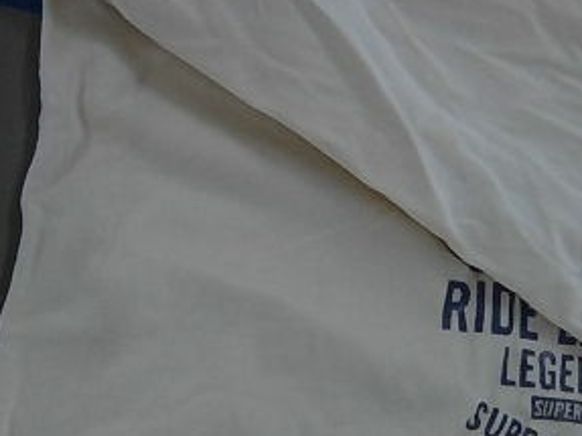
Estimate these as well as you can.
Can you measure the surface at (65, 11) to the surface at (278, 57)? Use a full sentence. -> The real-world distance between the surface at (65, 11) and the surface at (278, 57) is approximately 6.7 cm.
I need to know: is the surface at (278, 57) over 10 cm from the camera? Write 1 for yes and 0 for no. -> 1
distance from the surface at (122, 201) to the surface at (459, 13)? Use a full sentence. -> The surface at (459, 13) lies at a distance from the surface at (122, 201) of about 13.4 cm.
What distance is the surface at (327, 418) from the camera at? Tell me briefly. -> The depth of the surface at (327, 418) is 28.9 cm.
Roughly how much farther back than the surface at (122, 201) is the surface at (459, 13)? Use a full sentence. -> From the viewpoint, the surface at (459, 13) is farther than the surface at (122, 201) by approximately 4.5 cm.
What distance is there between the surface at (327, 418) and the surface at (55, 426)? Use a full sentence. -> The distance from the surface at (327, 418) to the surface at (55, 426) is 8.2 cm.
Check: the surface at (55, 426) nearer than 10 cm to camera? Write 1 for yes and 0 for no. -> 0
